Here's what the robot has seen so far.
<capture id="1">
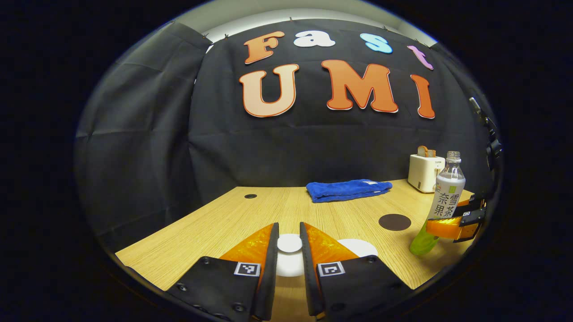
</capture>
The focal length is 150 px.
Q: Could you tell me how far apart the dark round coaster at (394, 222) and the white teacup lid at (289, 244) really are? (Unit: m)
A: ~0.360 meters.
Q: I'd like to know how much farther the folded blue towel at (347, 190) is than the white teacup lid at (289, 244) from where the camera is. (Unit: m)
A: ~0.428 meters.
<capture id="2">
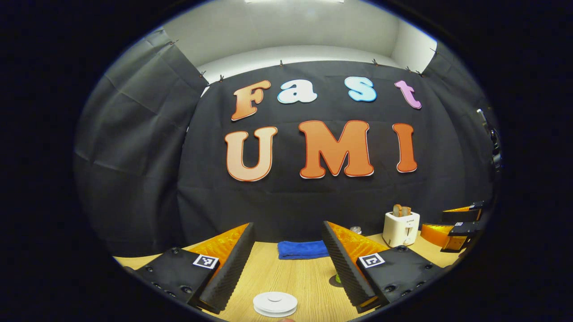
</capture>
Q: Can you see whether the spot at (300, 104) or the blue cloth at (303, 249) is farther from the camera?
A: The spot at (300, 104).
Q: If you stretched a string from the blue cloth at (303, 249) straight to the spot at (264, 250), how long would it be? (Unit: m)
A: ~0.189 meters.
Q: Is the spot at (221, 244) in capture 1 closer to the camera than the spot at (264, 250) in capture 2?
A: Yes.
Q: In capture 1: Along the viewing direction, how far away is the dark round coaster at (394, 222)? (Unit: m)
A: ~0.280 meters.
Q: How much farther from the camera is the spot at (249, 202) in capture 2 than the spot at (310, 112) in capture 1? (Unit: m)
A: 0.094 meters.
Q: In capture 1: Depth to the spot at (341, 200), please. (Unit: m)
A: ~0.509 meters.
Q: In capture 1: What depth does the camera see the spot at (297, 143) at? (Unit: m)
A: ~0.664 meters.
